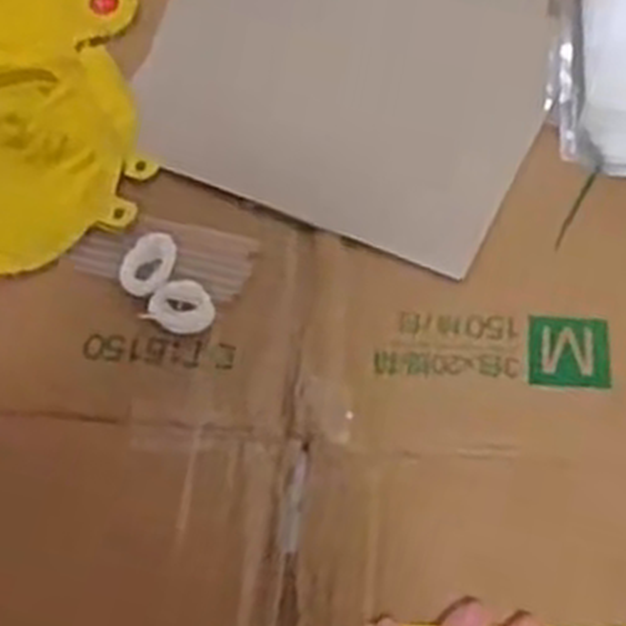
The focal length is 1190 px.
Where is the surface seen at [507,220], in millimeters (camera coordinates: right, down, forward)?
(87, -42, 531)

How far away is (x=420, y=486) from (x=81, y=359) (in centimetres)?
15.4

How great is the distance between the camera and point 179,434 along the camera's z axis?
19.23 inches

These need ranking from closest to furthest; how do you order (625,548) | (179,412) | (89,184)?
(625,548) → (179,412) → (89,184)

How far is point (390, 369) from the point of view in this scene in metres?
0.50

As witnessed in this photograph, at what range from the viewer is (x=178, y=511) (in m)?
0.47

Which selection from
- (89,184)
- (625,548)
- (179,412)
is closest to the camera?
(625,548)

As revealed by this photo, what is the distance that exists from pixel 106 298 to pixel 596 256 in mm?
214

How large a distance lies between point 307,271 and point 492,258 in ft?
0.27

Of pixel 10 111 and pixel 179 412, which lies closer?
pixel 179 412

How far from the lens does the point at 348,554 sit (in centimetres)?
45.9

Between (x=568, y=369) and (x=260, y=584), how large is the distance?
15.2 cm

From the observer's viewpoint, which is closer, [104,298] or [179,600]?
[179,600]

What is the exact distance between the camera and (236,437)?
1.599 ft

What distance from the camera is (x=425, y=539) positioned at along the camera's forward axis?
18.01 inches

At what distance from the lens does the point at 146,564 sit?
0.46 m

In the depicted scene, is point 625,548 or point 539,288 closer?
point 625,548

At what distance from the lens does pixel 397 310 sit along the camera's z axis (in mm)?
512

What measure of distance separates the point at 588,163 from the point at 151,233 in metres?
0.20

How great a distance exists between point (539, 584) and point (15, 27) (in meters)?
0.38

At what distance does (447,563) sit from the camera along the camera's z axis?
0.45m

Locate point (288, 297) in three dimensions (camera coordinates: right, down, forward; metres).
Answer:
(-0.010, -0.007, 0.518)

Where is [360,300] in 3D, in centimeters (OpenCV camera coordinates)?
(2.1, -0.5, 51.5)
